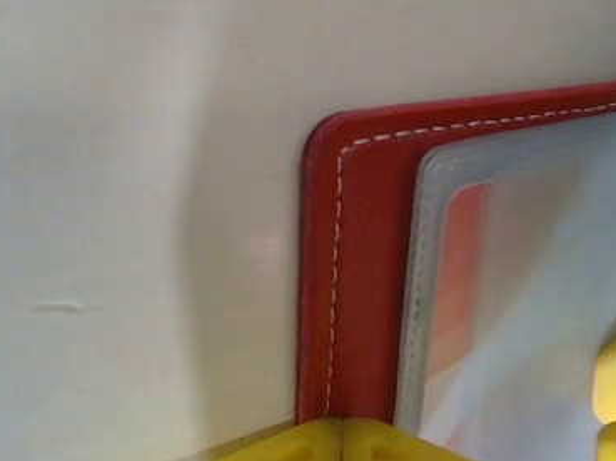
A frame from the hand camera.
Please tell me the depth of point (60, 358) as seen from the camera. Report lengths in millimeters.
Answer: 67
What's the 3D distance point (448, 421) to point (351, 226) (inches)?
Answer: 2
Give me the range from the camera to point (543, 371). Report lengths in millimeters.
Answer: 118
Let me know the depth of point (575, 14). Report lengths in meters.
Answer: 0.09
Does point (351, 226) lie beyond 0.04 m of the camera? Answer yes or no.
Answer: yes
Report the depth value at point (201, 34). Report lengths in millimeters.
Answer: 63
